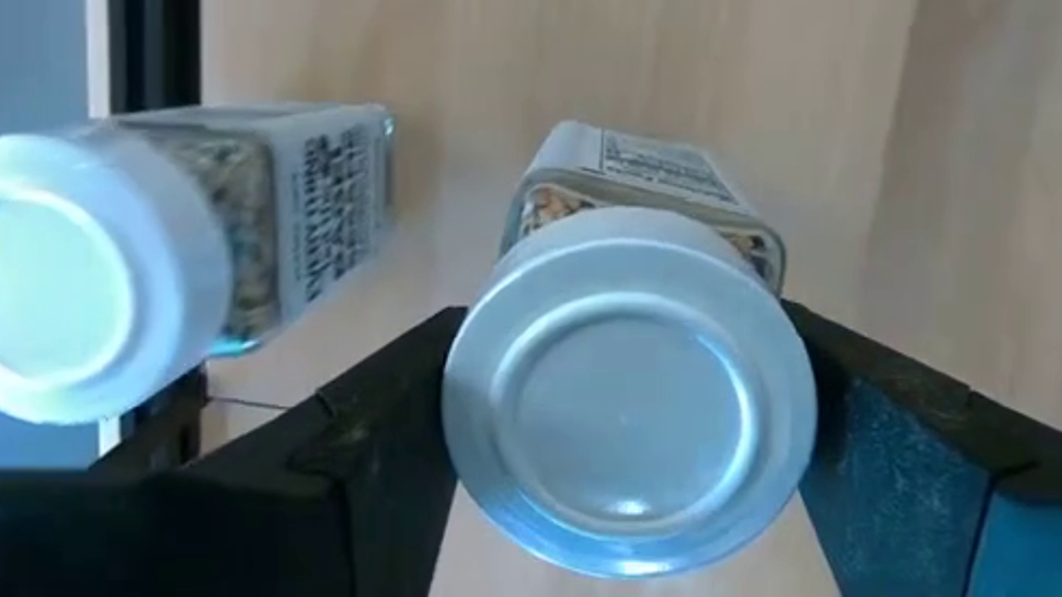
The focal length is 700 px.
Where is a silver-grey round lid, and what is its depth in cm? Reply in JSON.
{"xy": [626, 386], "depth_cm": 8.5}
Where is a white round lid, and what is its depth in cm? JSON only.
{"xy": [63, 271], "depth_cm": 10.4}
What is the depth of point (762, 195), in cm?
19.9
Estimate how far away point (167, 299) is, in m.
0.103
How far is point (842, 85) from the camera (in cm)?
19.1
